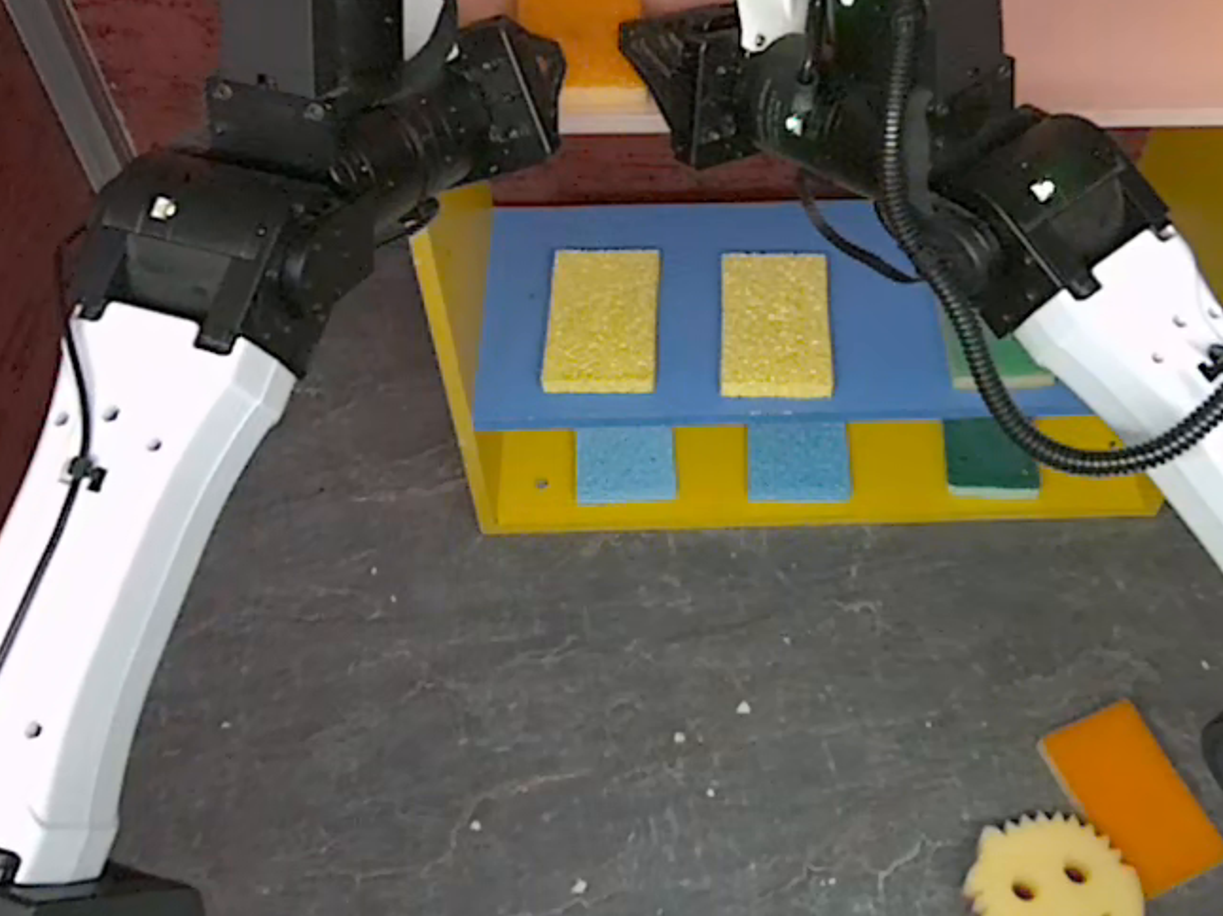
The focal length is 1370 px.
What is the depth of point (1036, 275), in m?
0.528
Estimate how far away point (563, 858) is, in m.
0.876
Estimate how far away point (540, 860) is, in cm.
87.5
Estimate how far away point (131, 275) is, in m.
0.466
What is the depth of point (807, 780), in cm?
90.7
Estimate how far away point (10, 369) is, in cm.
107.7
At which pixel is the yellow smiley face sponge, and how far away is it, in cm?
(1049, 901), 82.6 cm
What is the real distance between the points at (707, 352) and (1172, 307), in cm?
45.3
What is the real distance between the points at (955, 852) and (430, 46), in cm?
60.6
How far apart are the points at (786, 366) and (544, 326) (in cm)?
17.1
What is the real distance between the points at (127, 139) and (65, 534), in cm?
87.3
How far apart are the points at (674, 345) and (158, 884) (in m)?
0.543
